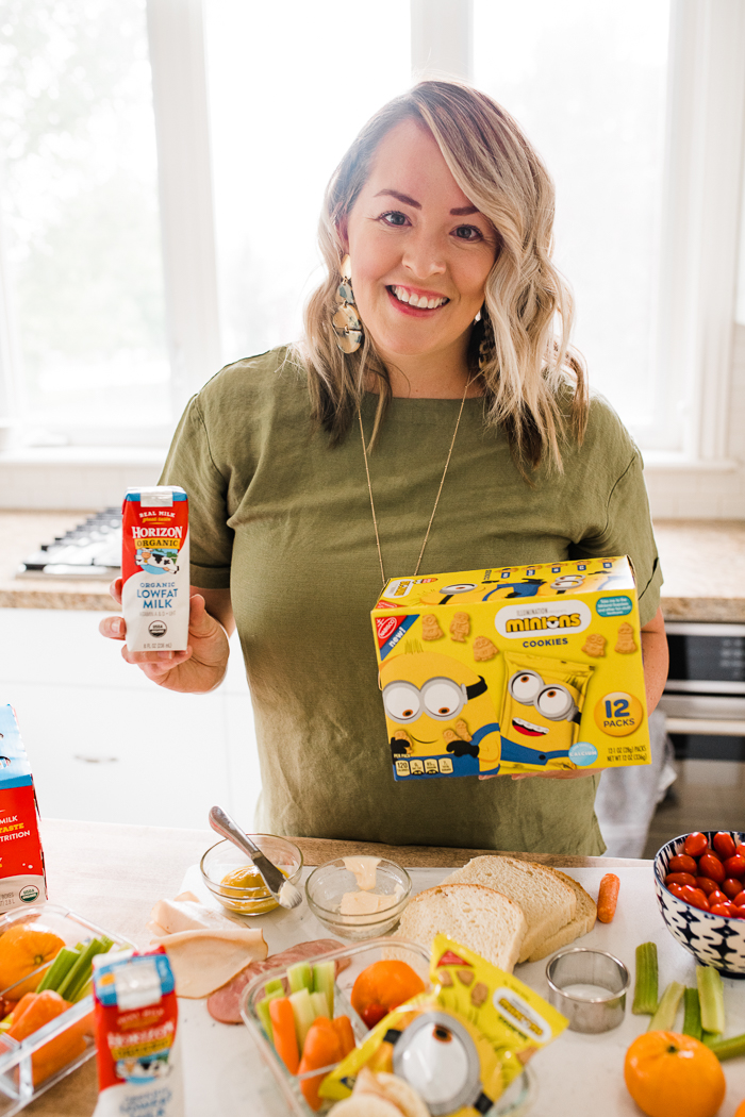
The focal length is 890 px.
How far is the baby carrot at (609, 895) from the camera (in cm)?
97.1
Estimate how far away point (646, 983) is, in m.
0.85
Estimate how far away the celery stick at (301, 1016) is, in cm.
72.7
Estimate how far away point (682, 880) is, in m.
0.89
